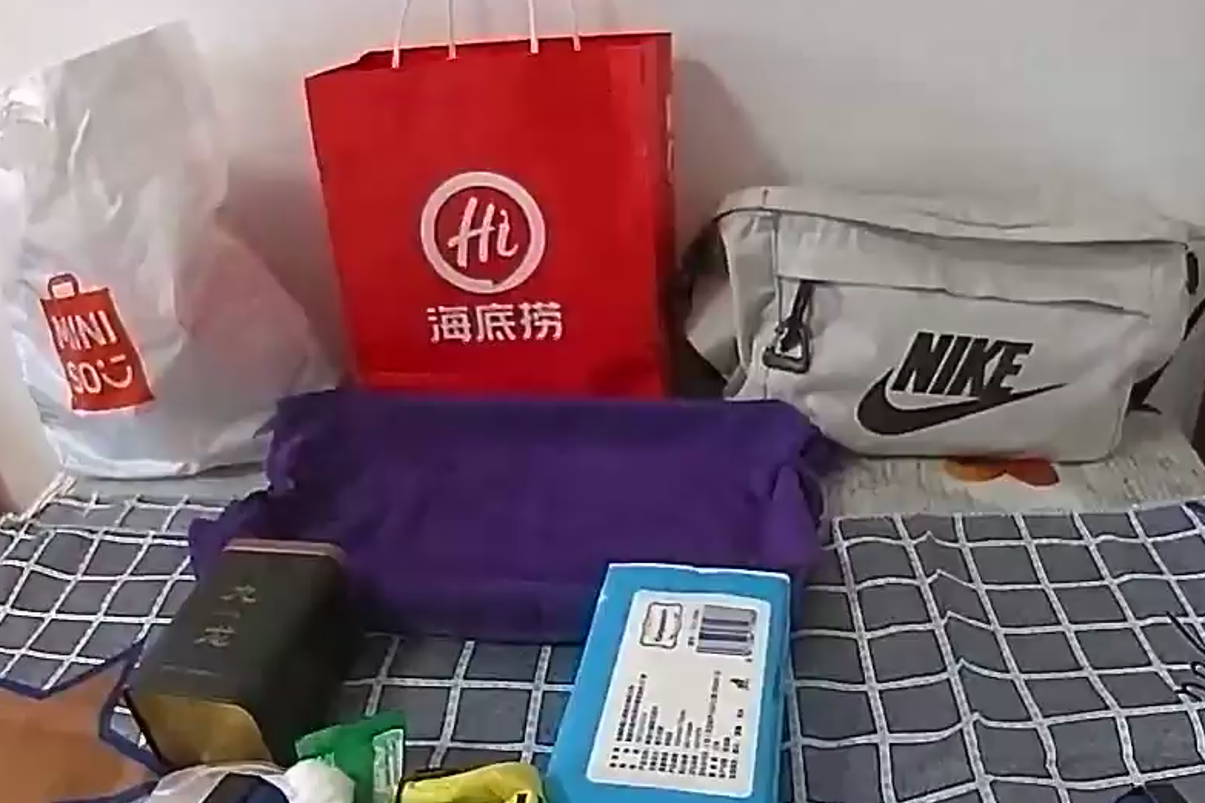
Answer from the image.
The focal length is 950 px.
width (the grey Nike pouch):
16.9 cm.
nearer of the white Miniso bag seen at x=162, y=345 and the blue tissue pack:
The blue tissue pack.
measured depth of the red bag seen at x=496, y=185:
57.4 cm.
